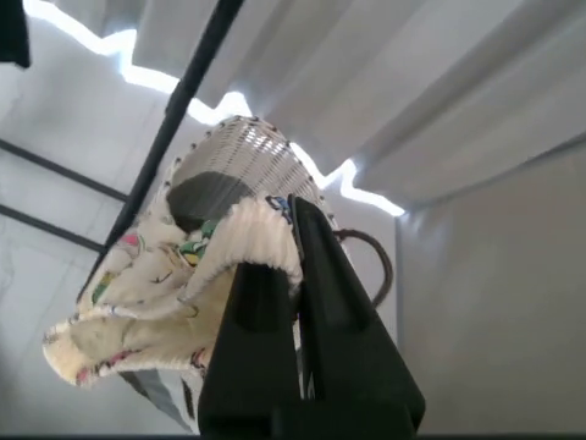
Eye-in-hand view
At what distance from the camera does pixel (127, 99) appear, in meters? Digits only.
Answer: 1.012
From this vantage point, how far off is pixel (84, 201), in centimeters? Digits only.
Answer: 87.2
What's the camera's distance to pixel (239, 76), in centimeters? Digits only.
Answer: 104.0
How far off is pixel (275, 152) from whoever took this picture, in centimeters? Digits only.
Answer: 69.1
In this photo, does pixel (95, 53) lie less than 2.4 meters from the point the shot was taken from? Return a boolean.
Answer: true
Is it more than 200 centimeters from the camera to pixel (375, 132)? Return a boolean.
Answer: false
